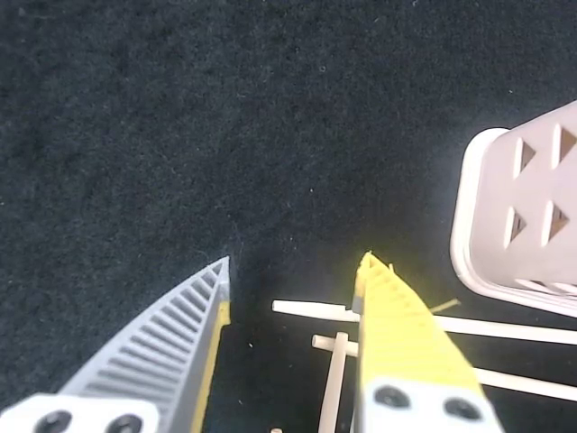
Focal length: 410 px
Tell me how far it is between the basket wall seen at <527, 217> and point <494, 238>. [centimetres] 1.7
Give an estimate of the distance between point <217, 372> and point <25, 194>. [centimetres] 9.0
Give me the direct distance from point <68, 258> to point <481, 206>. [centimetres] 15.5
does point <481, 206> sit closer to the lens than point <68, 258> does no
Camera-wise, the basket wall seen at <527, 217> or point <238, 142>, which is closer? basket wall seen at <527, 217>
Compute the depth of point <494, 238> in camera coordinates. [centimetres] 15.2
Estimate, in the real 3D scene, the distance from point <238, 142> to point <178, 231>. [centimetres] 4.1
